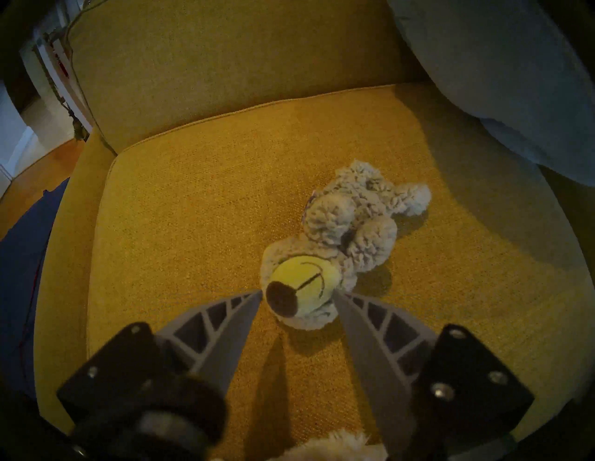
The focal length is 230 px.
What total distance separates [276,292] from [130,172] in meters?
0.26

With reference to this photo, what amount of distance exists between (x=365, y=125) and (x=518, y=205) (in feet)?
0.58

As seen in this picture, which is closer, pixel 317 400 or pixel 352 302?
pixel 352 302

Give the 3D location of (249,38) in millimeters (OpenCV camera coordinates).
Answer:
(-63, -253, 263)

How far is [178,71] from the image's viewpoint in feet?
0.90

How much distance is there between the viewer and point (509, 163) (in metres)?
0.21

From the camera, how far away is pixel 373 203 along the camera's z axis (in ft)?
0.48

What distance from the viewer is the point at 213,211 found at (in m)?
0.20

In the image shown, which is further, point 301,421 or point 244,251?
point 244,251

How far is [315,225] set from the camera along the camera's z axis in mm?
125

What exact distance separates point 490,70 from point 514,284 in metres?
0.17

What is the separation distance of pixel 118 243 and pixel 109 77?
10.54 inches

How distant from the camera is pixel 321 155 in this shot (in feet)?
0.72

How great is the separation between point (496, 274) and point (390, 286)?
92 mm

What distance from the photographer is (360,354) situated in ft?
0.28

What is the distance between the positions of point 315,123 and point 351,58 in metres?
0.14

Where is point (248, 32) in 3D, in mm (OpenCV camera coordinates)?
(-64, -259, 259)

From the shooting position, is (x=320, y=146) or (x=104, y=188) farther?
(x=104, y=188)

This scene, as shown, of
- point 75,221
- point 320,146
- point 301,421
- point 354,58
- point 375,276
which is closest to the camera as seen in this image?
point 301,421

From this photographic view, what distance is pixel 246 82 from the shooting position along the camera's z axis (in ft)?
0.96

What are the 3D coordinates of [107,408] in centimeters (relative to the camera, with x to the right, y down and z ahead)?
(-4.7, 4.4, 4.1)

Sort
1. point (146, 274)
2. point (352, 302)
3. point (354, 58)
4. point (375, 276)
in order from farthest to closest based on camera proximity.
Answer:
point (354, 58)
point (146, 274)
point (375, 276)
point (352, 302)

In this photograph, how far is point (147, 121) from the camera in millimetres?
306
